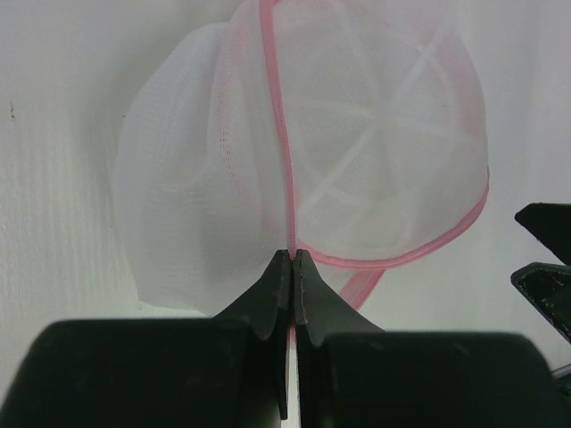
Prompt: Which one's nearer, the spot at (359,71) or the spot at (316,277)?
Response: The spot at (316,277).

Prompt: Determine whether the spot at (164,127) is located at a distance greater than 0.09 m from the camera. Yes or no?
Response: Yes.

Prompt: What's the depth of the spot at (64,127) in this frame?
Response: Around 0.167 m.

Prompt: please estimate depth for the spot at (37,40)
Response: Around 0.157 m.

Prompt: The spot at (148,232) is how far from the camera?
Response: Around 0.188 m.

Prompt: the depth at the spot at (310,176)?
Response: Around 0.201 m.

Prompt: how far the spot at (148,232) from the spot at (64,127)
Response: Around 0.065 m.

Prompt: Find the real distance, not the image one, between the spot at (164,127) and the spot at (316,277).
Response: Around 0.119 m.

